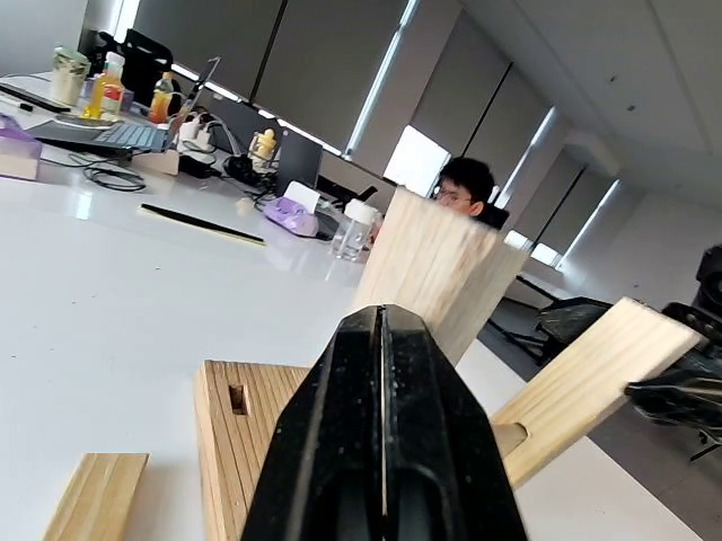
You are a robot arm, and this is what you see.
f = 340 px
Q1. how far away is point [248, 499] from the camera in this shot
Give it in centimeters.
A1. approx. 20.5 centimeters

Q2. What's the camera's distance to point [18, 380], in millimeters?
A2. approx. 233 millimeters

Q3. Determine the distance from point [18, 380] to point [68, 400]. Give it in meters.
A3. approx. 0.036 meters

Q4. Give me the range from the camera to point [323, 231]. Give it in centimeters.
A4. approx. 102.6 centimeters

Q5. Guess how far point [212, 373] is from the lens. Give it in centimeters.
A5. approx. 27.9 centimeters

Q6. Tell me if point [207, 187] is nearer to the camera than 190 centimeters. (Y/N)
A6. Y

